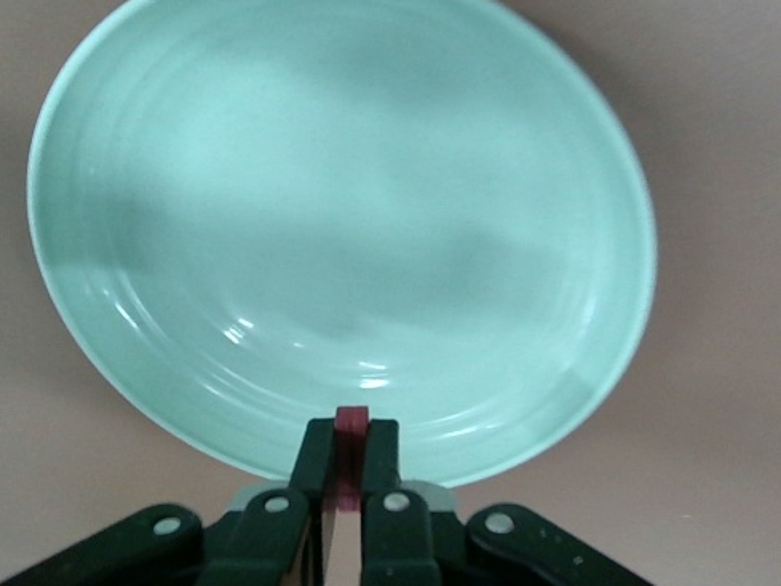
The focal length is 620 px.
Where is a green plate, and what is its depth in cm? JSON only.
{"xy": [339, 197], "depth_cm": 20.7}
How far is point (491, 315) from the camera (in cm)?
21.9
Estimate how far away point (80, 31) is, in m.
0.194
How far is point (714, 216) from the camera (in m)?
0.200
